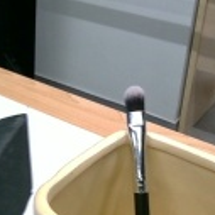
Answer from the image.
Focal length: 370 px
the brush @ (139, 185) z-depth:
17.2 cm.
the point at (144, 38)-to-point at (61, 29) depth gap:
23.7 cm.
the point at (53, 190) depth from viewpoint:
14.8 cm.
